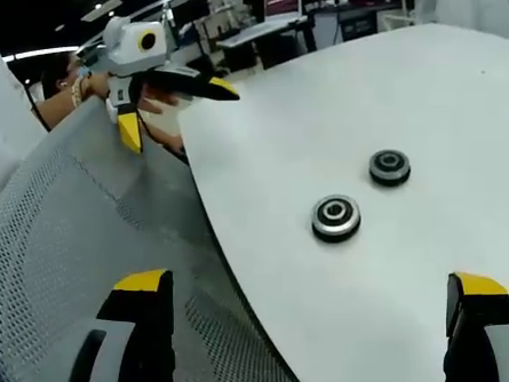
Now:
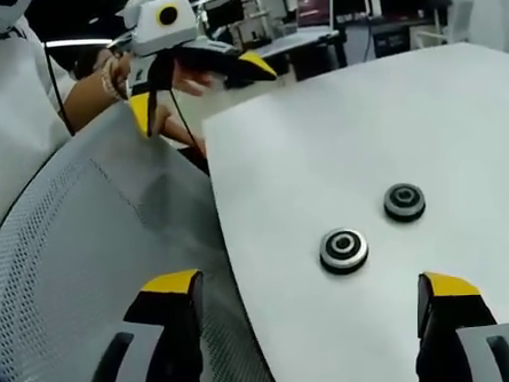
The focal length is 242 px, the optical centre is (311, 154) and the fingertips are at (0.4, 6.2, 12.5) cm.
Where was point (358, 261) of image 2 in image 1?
[351, 227]
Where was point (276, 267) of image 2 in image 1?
[266, 241]
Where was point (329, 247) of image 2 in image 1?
[321, 215]
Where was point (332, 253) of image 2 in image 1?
[324, 220]
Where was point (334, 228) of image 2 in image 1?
[324, 196]
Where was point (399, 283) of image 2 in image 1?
[394, 249]
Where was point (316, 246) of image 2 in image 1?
[306, 215]
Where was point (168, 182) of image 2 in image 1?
[147, 172]
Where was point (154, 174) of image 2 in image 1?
[133, 164]
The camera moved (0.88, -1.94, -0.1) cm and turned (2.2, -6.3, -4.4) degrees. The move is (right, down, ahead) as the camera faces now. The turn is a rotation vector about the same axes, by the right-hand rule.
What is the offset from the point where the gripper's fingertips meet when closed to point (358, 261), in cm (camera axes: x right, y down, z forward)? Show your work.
In image 1: (351, 227)
Lens distortion: too large to triangulate
Depth ≈ 18.6 cm
Right of the camera ≈ 4.0 cm
Down from the camera ≈ 9.0 cm
From the fingertips = (right, down, depth) - fingertips = (4.0, 9.0, 18.6) - (0.4, 6.2, 12.5) = (3.6, 2.8, 6.1) cm
Is that point where the fingertips would close? no
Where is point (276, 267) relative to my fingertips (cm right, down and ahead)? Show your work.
In image 1: (266, 241)
Lens distortion: too large to triangulate
Depth ≈ 21.1 cm
Right of the camera ≈ -3.3 cm
Down from the camera ≈ 10.7 cm
From the fingertips = (right, down, depth) - fingertips = (-3.3, 10.7, 21.1) - (0.4, 6.2, 12.5) = (-3.7, 4.5, 8.6) cm
Is that point where the fingertips would close? no
